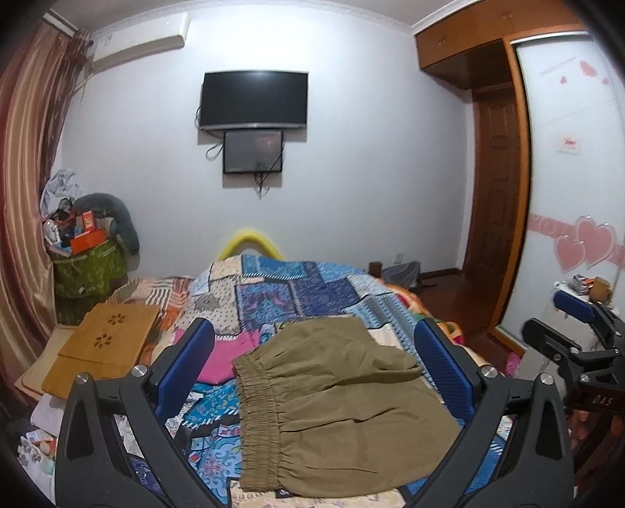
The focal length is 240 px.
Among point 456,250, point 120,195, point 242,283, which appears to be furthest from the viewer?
point 456,250

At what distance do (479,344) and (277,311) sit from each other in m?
1.328

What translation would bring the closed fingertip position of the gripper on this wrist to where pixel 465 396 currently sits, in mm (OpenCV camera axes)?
(55, 18, -67)

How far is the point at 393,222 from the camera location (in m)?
1.941

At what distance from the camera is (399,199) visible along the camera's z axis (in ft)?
6.199

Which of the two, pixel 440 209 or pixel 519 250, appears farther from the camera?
pixel 440 209

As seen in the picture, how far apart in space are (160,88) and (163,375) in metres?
1.919

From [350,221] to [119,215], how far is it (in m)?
1.703

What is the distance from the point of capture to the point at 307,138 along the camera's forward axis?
1.551m

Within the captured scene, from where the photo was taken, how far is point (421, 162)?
1850 millimetres

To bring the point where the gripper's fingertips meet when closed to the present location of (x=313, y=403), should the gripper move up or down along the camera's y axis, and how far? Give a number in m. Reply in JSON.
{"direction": "down", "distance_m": 0.205}

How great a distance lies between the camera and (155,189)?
1.357 metres

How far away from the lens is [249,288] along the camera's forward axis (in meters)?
0.817

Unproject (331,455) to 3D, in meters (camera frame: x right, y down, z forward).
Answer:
(0.021, 0.263, 0.229)

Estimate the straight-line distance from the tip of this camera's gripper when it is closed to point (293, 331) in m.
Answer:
0.433

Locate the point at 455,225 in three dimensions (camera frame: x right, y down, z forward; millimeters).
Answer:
(1452, -280, 2170)

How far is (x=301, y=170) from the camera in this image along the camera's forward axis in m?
1.611

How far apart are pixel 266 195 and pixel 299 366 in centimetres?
136.0

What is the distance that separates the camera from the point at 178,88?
1.186m

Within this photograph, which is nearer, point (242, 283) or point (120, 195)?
point (242, 283)

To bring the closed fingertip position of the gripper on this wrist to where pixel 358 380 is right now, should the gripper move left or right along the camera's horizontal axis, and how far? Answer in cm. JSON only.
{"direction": "right", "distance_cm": 8.4}

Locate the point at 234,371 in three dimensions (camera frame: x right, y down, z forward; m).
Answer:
(-0.181, 0.269, 0.474)

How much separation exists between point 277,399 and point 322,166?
155.9 cm

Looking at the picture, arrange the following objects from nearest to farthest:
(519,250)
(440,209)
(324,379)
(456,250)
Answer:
(324,379), (519,250), (440,209), (456,250)

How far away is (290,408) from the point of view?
318 millimetres

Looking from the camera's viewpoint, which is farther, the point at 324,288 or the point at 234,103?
the point at 234,103

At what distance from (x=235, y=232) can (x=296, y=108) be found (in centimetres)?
95.6
